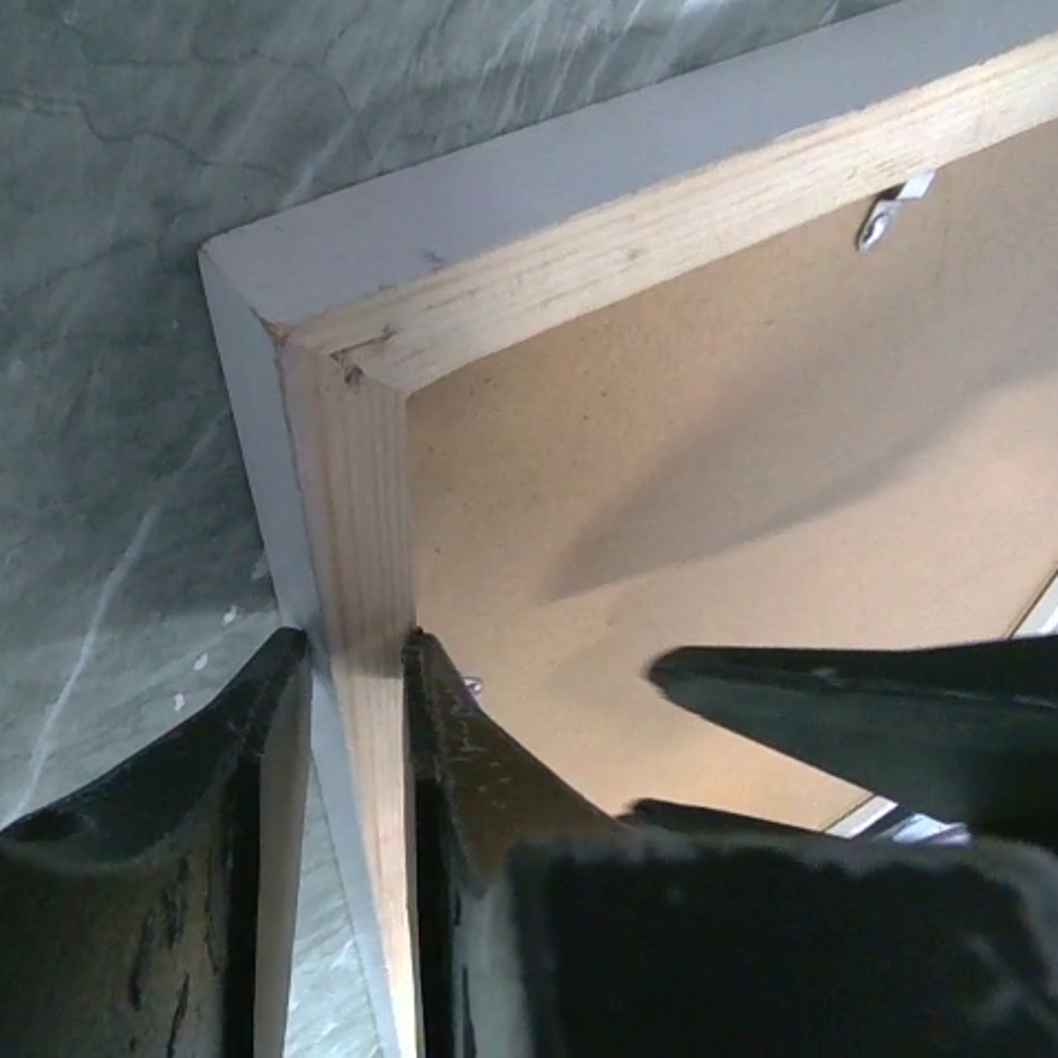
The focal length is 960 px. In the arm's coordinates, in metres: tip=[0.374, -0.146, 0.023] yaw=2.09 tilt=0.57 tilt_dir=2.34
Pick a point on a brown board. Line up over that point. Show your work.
Brown board: pixel (805, 457)
Where the gripper would land: (357, 646)
Gap right in the picture ≈ 0.109 m
Gap up in the picture ≈ -0.008 m (measured in the arm's xy plane; from this camera angle, the point appears above the landing spot)
Picture right, in the arm's axes = (cos(yaw), sin(yaw)) = (cos(2.09), sin(2.09)) = (-0.496, 0.868)
Picture up, in the arm's axes = (-sin(yaw), cos(yaw)) = (-0.868, -0.496)
Move = gap right · picture right + gap up · picture up = 0.109 · (-0.496, 0.868) + (-0.008) · (-0.868, -0.496) = (-0.047, 0.099) m
Goal = tip + move = (0.374, -0.146) + (-0.047, 0.099) = (0.327, -0.047) m
Length of the move = √((-0.047)² + 0.099²) = 0.110 m
Lined up to begin with (within 0.02 m)? 0.110 ≥ 0.02, so no
